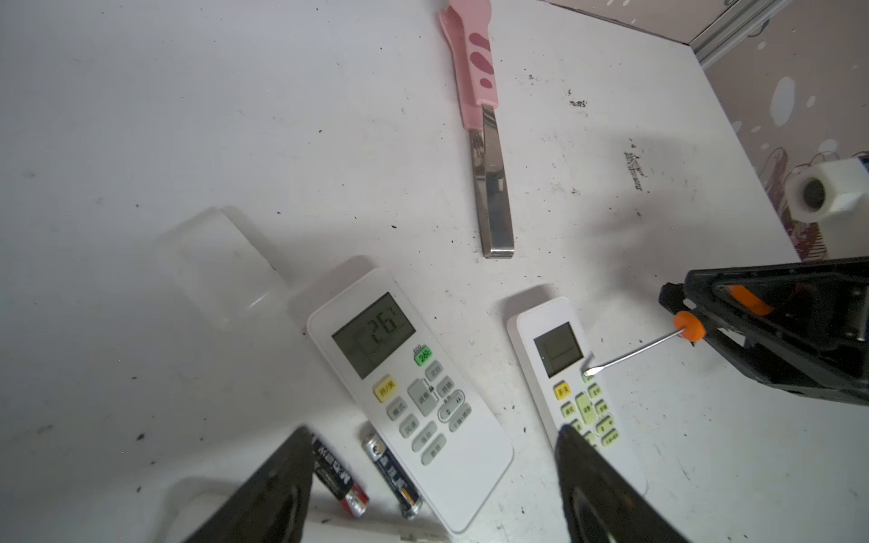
Q: With the origin at the lit remote at <404, 390> and x increasing to the left in the image, is the screwdriver at <690, 327>'s x coordinate positive or negative?
[A] positive
[B] negative
A: [B] negative
Q: Numbering the items starting from the image's right edge, which gets number 1, the screwdriver at <690, 327> or the lit remote at <404, 390>?
[A] the screwdriver
[B] the lit remote
A: [A] the screwdriver
